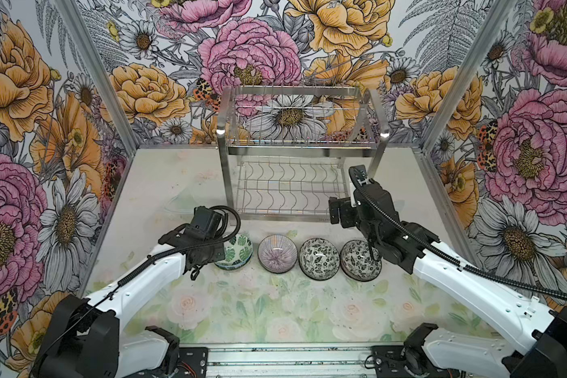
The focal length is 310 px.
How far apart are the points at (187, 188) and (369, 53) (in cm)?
76.1
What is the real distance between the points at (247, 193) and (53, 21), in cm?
71.5
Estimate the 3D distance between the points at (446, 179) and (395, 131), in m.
0.26
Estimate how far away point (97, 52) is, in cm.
95.5
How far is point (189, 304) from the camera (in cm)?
84.5
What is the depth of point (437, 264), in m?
0.51
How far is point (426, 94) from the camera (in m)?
1.10
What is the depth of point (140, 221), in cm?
101.4
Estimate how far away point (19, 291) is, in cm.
69.4
